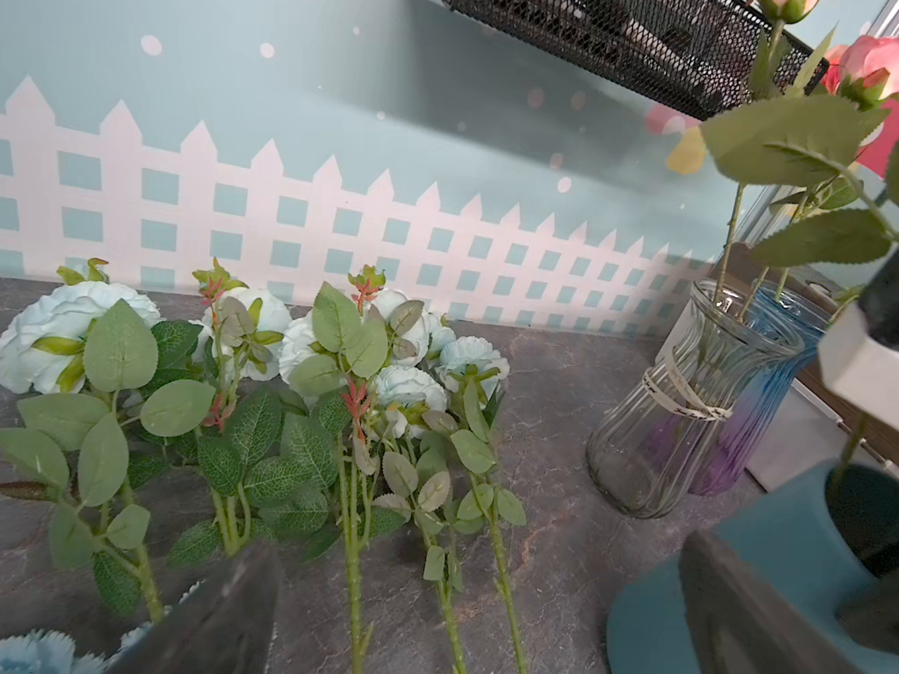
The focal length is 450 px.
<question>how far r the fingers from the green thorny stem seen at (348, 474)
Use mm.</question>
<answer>The green thorny stem seen at (348, 474) is 242 mm away.</answer>
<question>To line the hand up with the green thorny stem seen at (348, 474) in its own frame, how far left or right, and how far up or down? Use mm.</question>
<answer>The alignment correction needed for the green thorny stem seen at (348, 474) in the tool frame is 90 mm to the left and 150 mm down.</answer>
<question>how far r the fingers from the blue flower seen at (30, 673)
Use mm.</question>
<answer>The blue flower seen at (30, 673) is 220 mm away.</answer>
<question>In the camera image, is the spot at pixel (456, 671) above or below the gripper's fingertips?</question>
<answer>In the camera image, the spot at pixel (456, 671) is below the gripper's fingertips.</answer>
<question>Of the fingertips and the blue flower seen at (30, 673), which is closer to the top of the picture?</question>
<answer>The fingertips are nearer the top of the picture than the blue flower seen at (30, 673).</answer>
